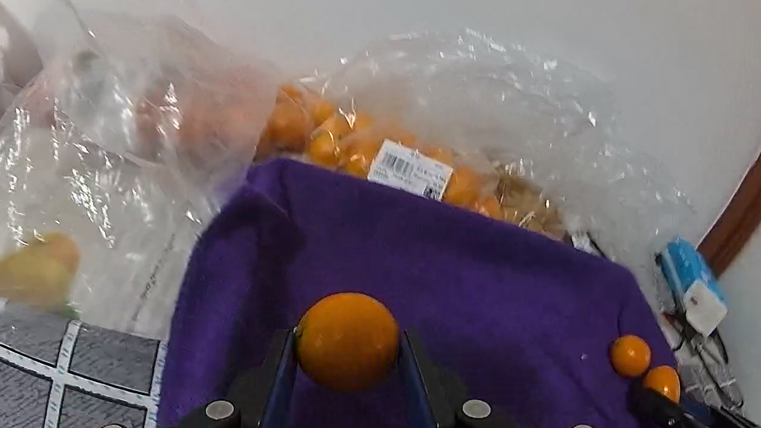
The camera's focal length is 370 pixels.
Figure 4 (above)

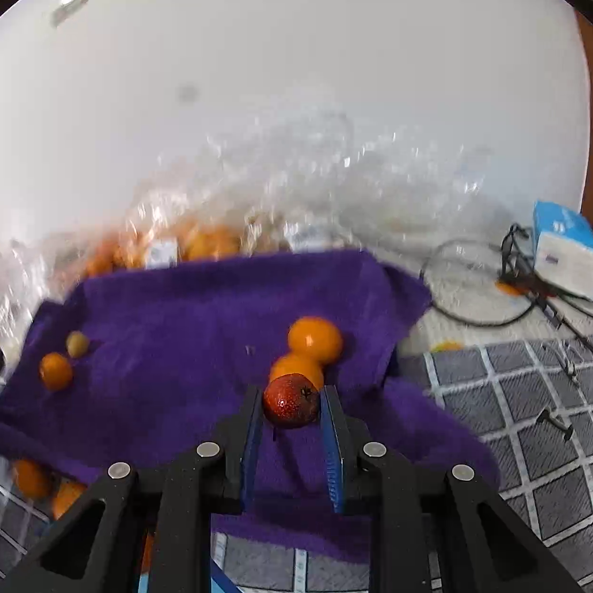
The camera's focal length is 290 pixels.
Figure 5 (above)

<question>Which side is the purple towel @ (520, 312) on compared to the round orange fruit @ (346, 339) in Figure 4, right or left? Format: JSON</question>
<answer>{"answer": "right"}</answer>
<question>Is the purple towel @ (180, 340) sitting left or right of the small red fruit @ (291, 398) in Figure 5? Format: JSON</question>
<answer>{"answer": "left"}</answer>
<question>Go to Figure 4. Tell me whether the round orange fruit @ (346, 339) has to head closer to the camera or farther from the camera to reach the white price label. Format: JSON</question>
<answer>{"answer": "farther"}</answer>
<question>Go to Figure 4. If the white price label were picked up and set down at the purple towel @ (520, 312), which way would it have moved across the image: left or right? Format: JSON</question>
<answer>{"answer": "right"}</answer>
